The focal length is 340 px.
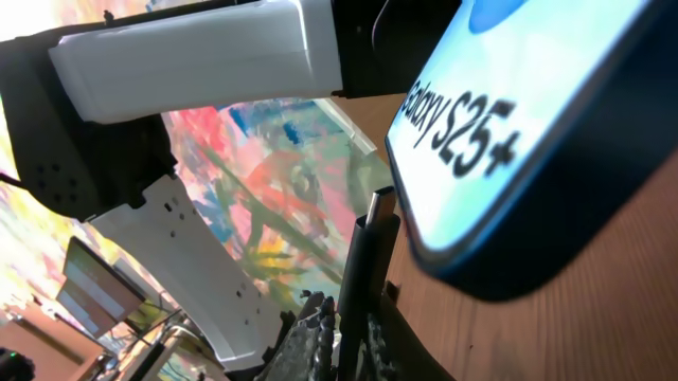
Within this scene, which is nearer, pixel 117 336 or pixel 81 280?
pixel 81 280

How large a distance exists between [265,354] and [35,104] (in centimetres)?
27.6

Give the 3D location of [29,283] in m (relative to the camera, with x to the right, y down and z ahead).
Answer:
(-2.561, 0.790, 2.845)

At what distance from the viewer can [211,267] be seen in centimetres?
31.6

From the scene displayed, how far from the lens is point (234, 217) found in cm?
124.2

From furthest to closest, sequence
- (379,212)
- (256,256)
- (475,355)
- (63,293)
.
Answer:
(63,293) → (256,256) → (475,355) → (379,212)

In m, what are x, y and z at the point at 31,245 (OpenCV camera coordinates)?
(-2.141, 0.397, 2.394)

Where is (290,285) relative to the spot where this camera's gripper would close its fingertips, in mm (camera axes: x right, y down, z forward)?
(-177, 347, 1264)

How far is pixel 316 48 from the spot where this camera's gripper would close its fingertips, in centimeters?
13.4

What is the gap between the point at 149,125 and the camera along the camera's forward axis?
28.8 centimetres

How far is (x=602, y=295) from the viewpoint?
0.311 m

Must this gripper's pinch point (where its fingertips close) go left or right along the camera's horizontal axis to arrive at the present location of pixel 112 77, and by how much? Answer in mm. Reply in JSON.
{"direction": "left", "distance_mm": 134}

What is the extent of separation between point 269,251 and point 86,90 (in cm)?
111.6

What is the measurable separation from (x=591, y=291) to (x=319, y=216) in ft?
2.672

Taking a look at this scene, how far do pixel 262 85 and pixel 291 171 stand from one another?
82.4 centimetres

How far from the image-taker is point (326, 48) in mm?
175

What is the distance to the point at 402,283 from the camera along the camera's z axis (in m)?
0.559

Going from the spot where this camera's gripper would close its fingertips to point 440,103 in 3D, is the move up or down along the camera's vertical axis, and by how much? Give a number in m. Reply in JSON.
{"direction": "up", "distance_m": 0.050}

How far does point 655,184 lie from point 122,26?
0.490 metres

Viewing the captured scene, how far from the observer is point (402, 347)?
64mm

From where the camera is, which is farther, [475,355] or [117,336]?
[117,336]

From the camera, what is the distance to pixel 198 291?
0.305m

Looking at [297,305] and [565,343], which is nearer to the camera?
[565,343]

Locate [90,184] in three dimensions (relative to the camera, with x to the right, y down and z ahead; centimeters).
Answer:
(-16.9, -0.3, 23.4)

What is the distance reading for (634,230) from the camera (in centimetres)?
33.4

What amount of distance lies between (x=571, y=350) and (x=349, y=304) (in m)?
0.317

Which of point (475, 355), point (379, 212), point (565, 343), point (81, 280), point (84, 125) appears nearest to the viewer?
point (379, 212)
